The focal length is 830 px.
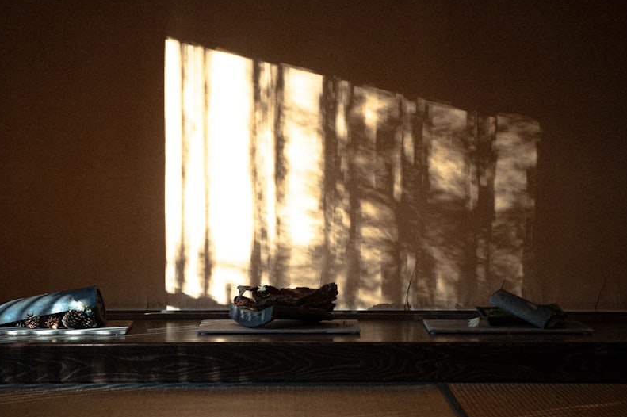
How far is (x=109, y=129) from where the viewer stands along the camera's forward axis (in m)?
3.80

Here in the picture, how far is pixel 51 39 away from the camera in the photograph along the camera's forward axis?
379 cm

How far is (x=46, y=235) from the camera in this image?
3.81m

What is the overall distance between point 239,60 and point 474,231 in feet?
4.39

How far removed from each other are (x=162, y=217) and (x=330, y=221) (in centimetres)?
77

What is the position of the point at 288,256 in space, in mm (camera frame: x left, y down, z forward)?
(113, 221, 3827)

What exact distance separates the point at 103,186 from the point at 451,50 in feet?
5.64

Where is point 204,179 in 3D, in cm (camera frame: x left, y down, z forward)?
(50, -13, 381)

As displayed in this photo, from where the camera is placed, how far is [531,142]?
12.6 ft

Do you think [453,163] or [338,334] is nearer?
[338,334]

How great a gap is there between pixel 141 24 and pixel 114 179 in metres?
0.72

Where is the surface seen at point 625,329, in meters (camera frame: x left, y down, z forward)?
(-1.30, 0.50, 3.44)

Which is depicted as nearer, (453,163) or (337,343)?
(337,343)

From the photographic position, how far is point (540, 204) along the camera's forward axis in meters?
3.84

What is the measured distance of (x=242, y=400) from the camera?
2806mm

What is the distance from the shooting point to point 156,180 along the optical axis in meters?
3.80

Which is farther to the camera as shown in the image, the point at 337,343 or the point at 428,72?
the point at 428,72

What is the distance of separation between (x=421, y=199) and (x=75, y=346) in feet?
5.52

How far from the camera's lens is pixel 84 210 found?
381 cm

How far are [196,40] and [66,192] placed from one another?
91 cm

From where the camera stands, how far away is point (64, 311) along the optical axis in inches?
127
